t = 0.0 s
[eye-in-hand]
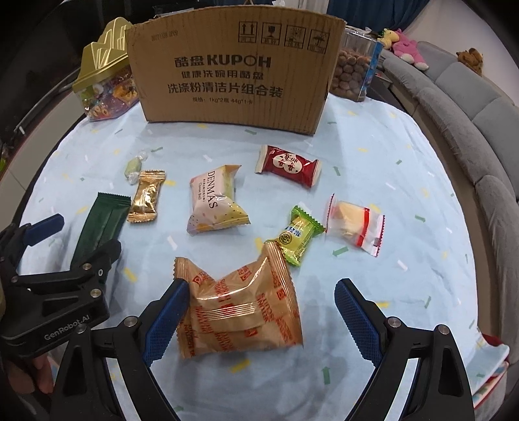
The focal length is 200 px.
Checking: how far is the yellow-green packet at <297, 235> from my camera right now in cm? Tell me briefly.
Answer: The depth is 14.6 centimeters.
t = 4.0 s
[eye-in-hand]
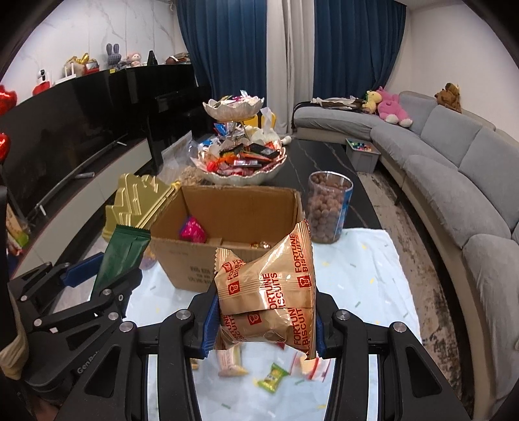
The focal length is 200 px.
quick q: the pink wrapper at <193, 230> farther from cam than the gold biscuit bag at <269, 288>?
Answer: Yes.
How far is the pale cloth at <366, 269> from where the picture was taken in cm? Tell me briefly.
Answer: Close to 38.4 centimeters.
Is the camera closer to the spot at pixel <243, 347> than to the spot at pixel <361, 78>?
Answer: Yes.
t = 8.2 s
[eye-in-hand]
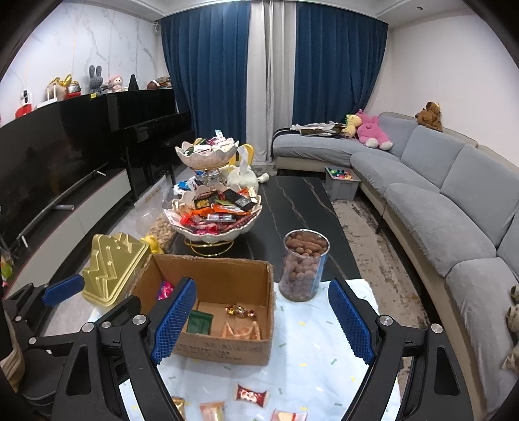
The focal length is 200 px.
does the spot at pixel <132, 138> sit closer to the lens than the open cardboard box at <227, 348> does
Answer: No.
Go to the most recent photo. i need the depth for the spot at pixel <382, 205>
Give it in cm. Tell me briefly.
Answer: Its depth is about 119.3 centimeters.
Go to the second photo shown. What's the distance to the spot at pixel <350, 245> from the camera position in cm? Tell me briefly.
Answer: Its depth is about 43.7 centimeters.
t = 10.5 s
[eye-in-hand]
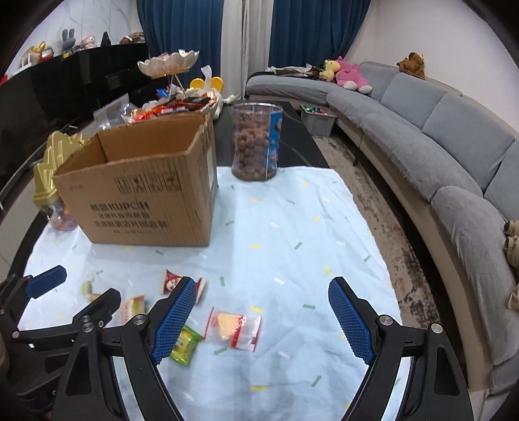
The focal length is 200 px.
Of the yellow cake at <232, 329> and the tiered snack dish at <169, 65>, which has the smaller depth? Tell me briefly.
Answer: The yellow cake is closer.
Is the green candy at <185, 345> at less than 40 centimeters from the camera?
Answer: Yes.
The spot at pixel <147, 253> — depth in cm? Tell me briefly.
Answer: It's about 26.4 centimeters away.
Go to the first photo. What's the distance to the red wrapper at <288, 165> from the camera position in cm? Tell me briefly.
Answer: The red wrapper at <288, 165> sits about 17.6 centimeters away.
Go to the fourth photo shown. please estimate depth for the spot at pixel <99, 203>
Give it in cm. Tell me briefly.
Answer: About 19.6 centimeters from the camera.
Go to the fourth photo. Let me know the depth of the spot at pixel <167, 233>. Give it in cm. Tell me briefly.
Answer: Around 24.9 centimeters.
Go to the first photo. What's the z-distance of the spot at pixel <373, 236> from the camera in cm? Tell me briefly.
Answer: Maybe 16.1 centimeters.
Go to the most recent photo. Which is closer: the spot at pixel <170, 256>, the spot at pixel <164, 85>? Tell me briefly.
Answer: The spot at pixel <170, 256> is nearer.
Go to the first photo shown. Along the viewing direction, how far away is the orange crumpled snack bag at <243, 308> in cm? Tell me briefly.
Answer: 10.1 centimeters or so.
